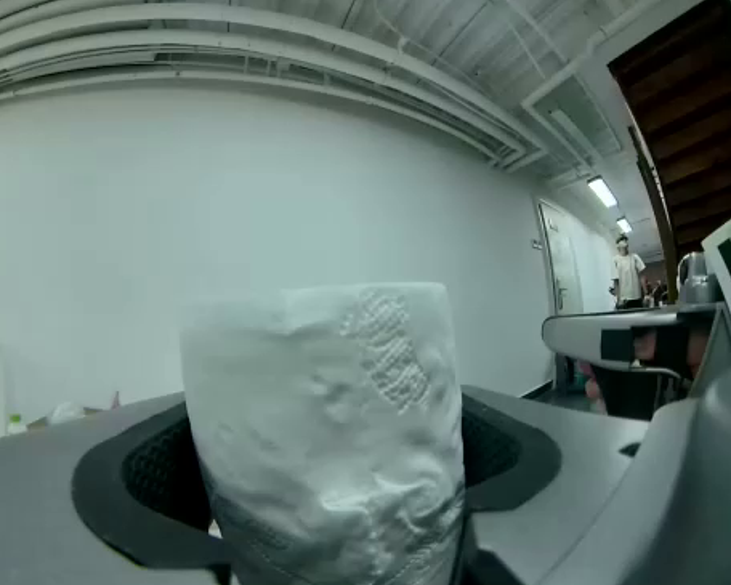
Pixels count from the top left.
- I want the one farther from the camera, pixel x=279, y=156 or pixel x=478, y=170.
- Pixel x=478, y=170 is further.
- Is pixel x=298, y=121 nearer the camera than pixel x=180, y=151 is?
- no
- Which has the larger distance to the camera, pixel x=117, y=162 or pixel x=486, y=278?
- Pixel x=486, y=278.
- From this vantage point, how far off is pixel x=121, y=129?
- It's roughly 2.7 feet from the lens.
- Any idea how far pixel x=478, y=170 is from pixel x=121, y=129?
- 9.8 feet
